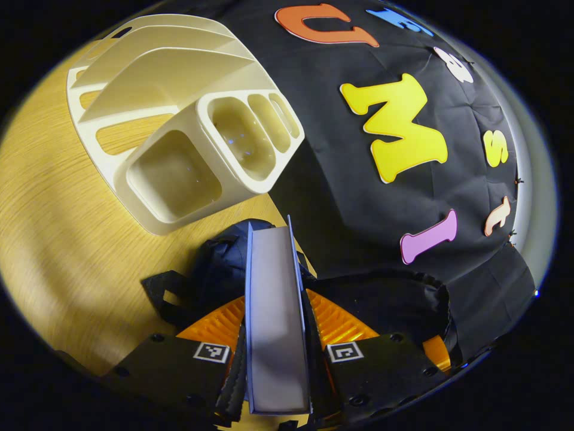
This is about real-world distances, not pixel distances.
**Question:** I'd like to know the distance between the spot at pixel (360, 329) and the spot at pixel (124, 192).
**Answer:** Around 0.230 metres.

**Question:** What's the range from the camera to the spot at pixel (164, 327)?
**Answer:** It's about 0.125 metres away.

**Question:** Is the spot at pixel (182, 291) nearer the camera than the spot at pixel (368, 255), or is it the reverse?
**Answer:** The spot at pixel (182, 291) is closer to the camera.

